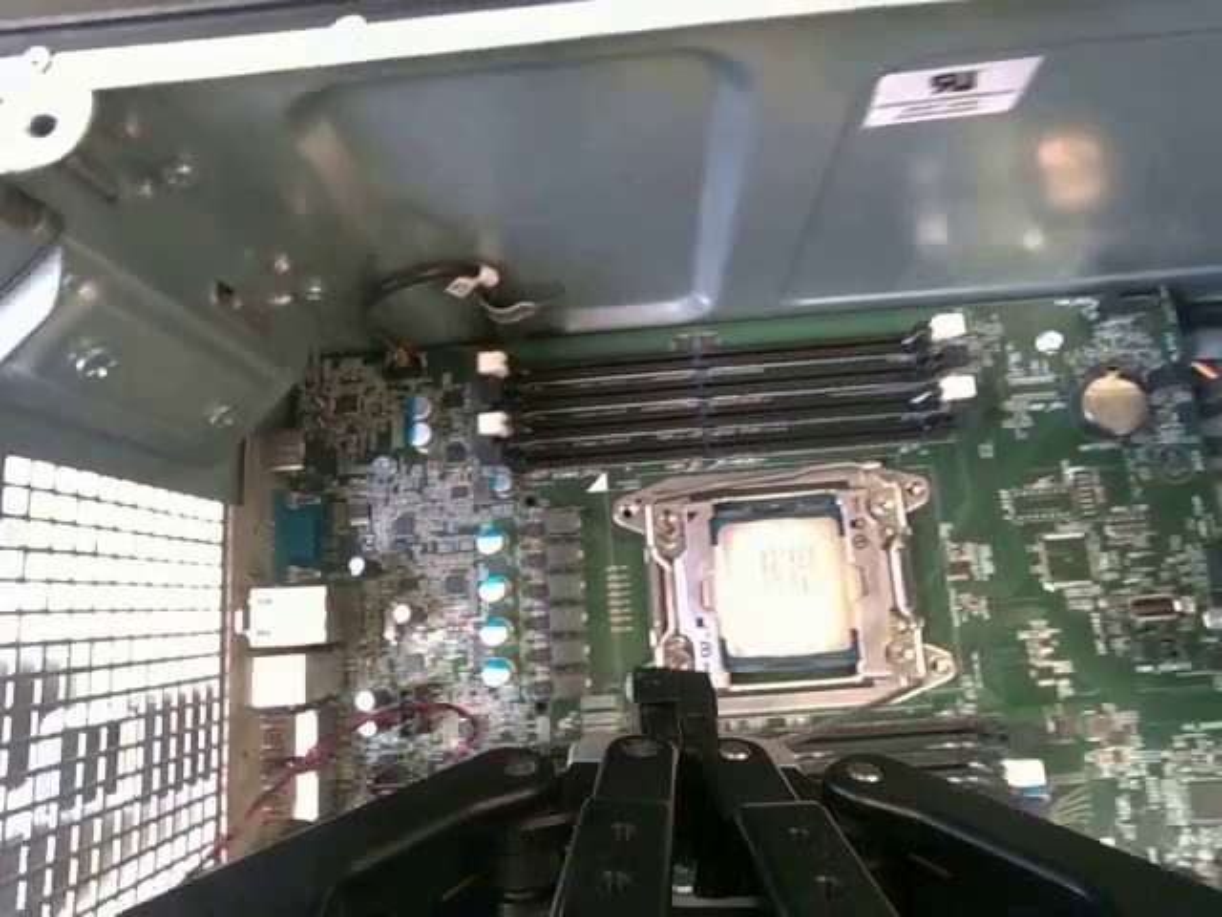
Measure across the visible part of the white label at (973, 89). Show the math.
Real span ~ 3.2 cm
Edge pixels: (870, 100), (1030, 83)
Span in pixels = sqrt((1030 - 870)**2 + (100 - 83)**2) = 161 px
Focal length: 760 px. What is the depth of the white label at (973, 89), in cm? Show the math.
Depth = focal length * real span / span in pixels = 760 * 3.2 / 161 = 15.1 cm
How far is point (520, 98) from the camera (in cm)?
14.7
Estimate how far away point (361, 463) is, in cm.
25.7
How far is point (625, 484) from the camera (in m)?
0.251
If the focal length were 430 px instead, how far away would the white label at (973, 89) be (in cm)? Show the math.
Depth = focal length * real span / span in pixels = 430 * 3.2 / 161 = 8.5 cm
